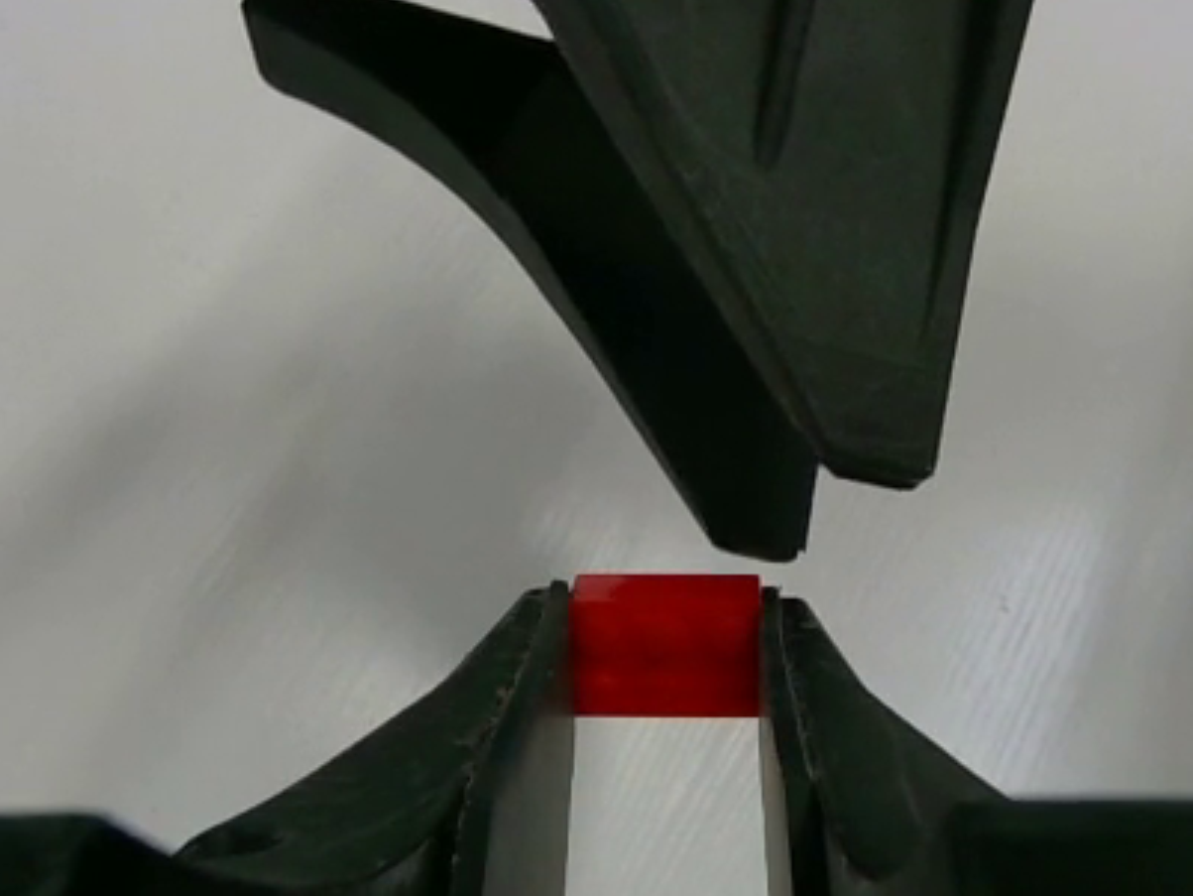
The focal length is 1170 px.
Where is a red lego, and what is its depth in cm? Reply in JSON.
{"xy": [667, 647], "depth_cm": 14.0}
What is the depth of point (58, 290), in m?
0.345
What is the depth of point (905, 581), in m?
0.380
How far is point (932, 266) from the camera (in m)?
0.121
